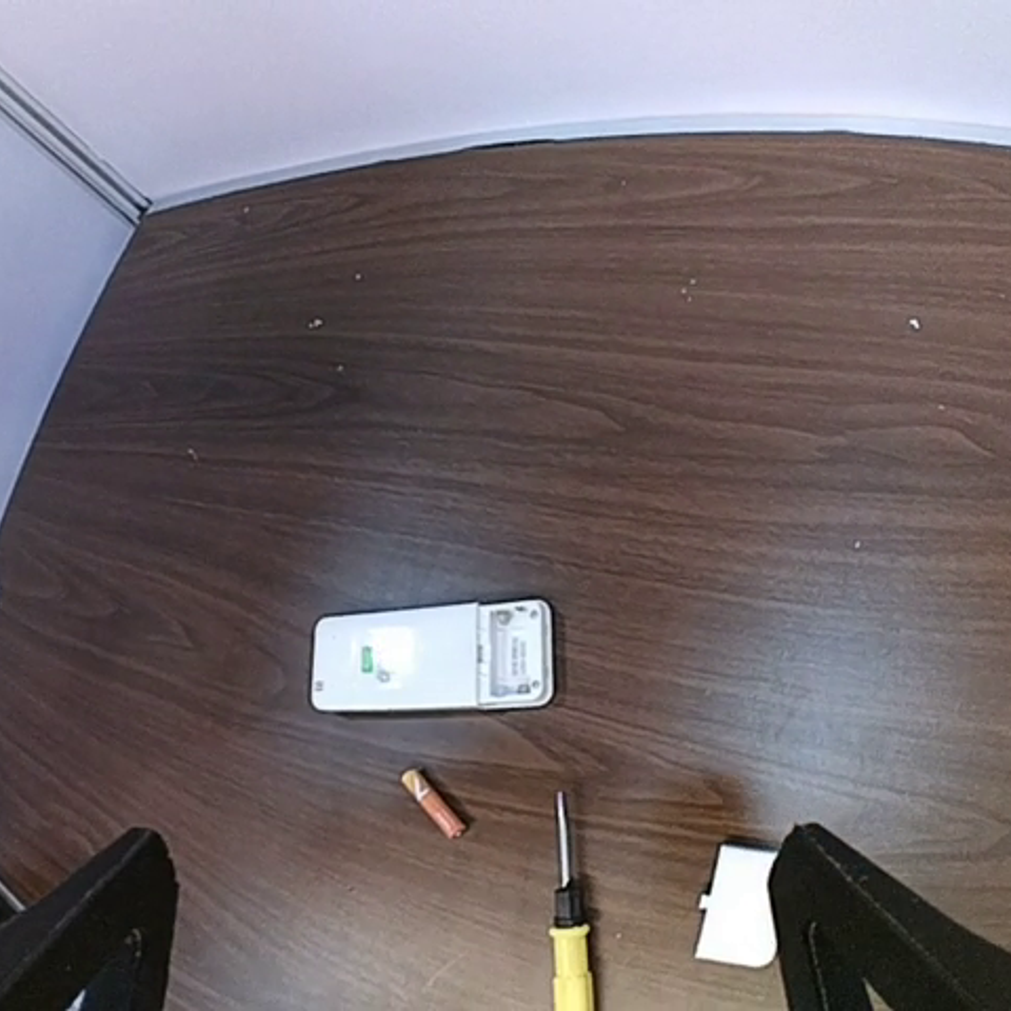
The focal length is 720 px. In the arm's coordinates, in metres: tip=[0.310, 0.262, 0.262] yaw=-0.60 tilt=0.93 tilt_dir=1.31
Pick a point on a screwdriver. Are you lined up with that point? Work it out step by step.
Screwdriver: pixel (571, 925)
Going straight down, the gripper lands at: (696, 825)
Offset right in the picture ≈ -0.058 m
Offset up in the picture ≈ -0.045 m
Picture right, in the arm's axes = (cos(yaw), sin(yaw)) = (cos(-0.60), sin(-0.60)) = (0.825, -0.565)
Picture up, in the arm's axes = (-sin(yaw), cos(yaw)) = (0.565, 0.825)
Move = offset right * picture right + offset up * picture up = -0.058 * (0.825, -0.565) + (-0.045) * (0.565, 0.825) = (-0.073, -0.004) m
Goal = tip + move = (0.310, 0.262) + (-0.073, -0.004) = (0.237, 0.258) m
Length of the move = sqrt((-0.073)^2 + (-0.004)^2) = 0.073 m
Lined up (within 0.02 m)? 0.073 >= 0.02, so no
